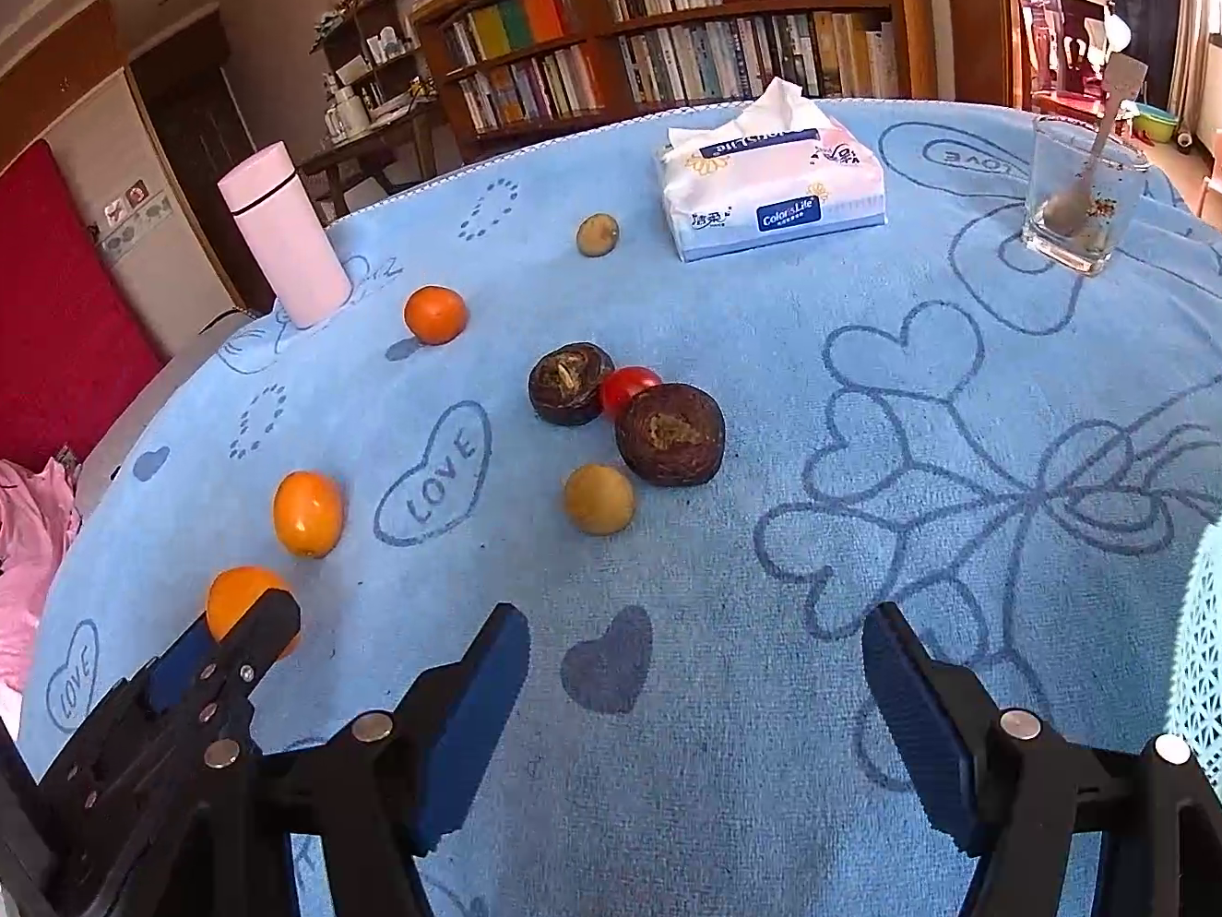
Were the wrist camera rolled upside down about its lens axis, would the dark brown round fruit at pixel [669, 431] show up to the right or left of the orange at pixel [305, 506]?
left
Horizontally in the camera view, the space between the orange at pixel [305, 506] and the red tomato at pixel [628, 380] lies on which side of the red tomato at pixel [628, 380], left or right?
left
